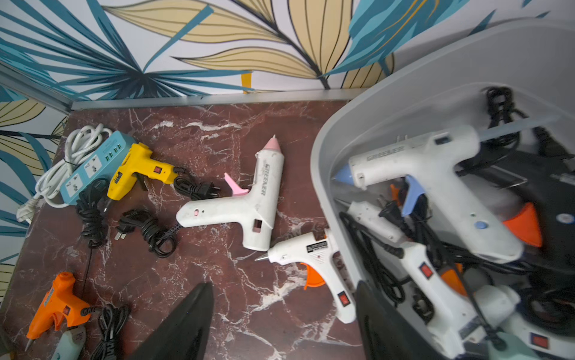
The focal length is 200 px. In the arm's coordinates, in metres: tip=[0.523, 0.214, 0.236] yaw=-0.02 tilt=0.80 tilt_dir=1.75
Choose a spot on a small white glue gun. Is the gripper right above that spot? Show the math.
Small white glue gun: at (310, 252)
Where the gripper would land: (311, 264)
Gap right in the image ≈ 0.000 m
Gap up in the image ≈ 0.014 m
Image right, in the arm's axes = (cos(yaw), sin(yaw)) = (cos(-0.02), sin(-0.02)) = (1.000, -0.020)
Image up, in the arm's axes = (-sin(yaw), cos(yaw)) = (0.020, 1.000)
Move = gap right × image right + gap up × image up = 0.000 × (1.000, -0.020) + 0.014 × (0.020, 1.000) = (0.000, 0.014) m
New position = tip + move = (0.523, 0.214) + (0.000, 0.014) = (0.523, 0.228) m
Distance to move = √(0.000² + 0.014²) = 0.014 m
Lined up (within 0.02 m)? 0.014 < 0.02, so yes
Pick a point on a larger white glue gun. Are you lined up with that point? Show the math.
Larger white glue gun: at (246, 203)
Where the gripper would land: (311, 264)
Gap right in the image ≈ -0.091 m
Gap up in the image ≈ 0.077 m
Image right, in the arm's axes = (cos(yaw), sin(yaw)) = (cos(-0.02), sin(-0.02)) = (1.000, -0.020)
Image up, in the arm's axes = (-sin(yaw), cos(yaw)) = (0.020, 1.000)
Move = gap right × image right + gap up × image up = -0.091 × (1.000, -0.020) + 0.077 × (0.020, 1.000) = (-0.089, 0.079) m
New position = tip + move = (0.523, 0.214) + (-0.089, 0.079) = (0.434, 0.293) m
Distance to move = √((-0.089)² + 0.079²) = 0.119 m
Lined up (within 0.02 m)? 0.119 ≥ 0.02, so no
